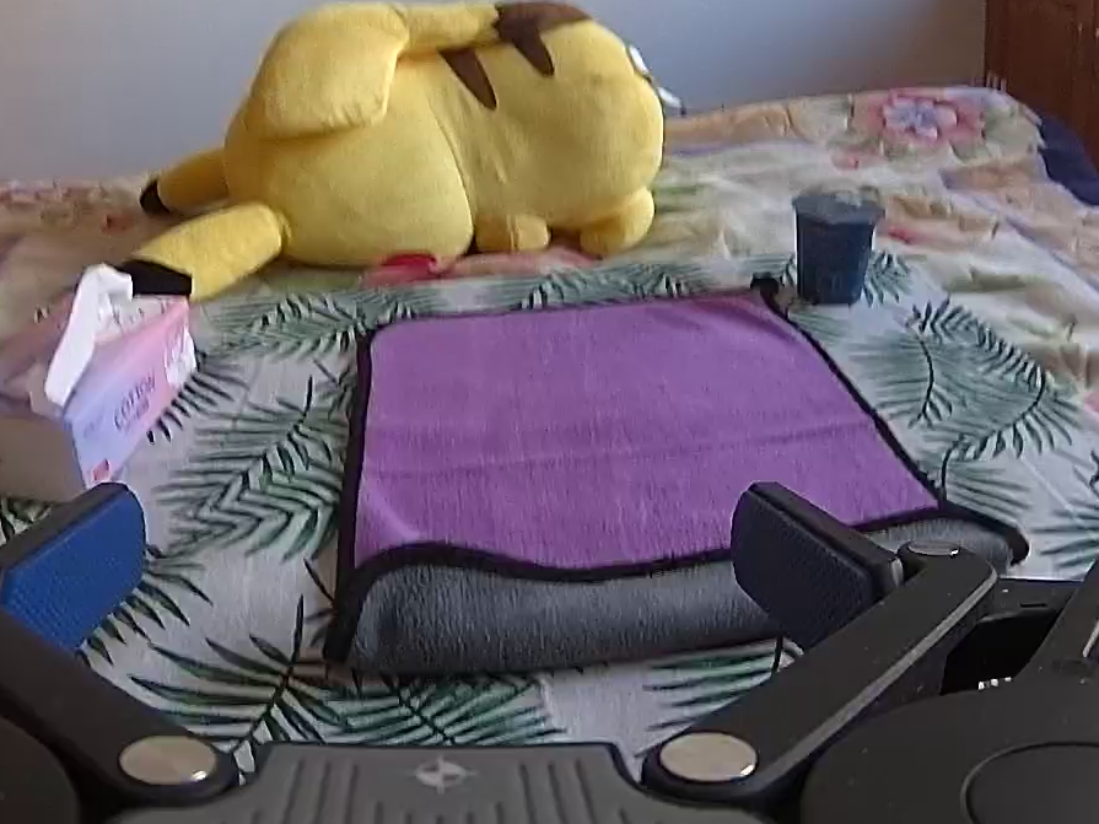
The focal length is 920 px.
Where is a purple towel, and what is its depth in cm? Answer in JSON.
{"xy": [596, 424], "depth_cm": 48.1}
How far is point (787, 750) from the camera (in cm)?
6.0
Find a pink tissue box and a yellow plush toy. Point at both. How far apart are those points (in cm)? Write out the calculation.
Pink tissue box: at (73, 407), depth ~ 42.5 cm
Yellow plush toy: at (436, 152), depth ~ 75.3 cm
Offset across the image ~ 24.4 cm
Depth offset = 75.3 - 42.5 = 32.8 cm
Straight-line distance = sqrt(offset across the image**2 + depth offset**2) = sqrt(24.4**2 + 32.8**2) = 40.9 cm
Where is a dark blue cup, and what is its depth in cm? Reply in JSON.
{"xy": [835, 247], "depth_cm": 59.0}
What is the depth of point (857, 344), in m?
0.55
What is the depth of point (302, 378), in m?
0.56
